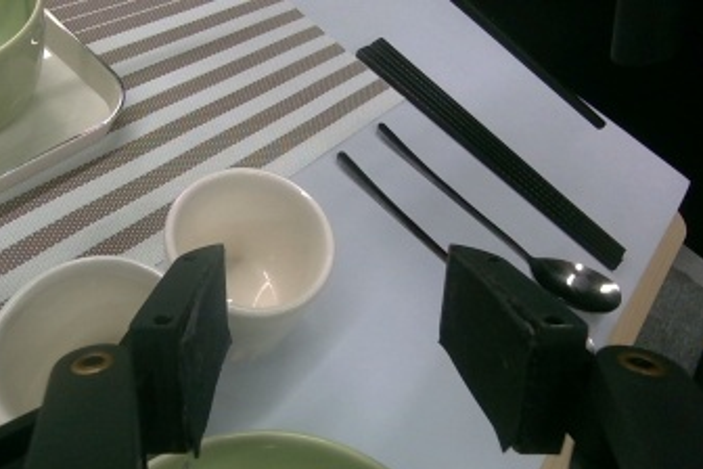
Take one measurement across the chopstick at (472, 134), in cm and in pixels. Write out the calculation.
Real size ≈ 23.9 cm
Edge pixels: (368, 46), (620, 260)
Size in the image = √((620 − 368)² + (260 − 46)²) = 331 px
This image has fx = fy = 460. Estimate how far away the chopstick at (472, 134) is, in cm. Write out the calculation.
Distance from the camera = focal length × real size ÷ size in the image = 460 × 23.9 ÷ 331 = 33.2 cm
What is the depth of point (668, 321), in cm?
128.9
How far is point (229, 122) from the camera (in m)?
0.28
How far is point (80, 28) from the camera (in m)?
0.29
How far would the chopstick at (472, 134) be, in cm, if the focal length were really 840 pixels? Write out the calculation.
Distance from the camera = focal length × real size ÷ size in the image = 840 × 23.9 ÷ 331 = 60.7 cm
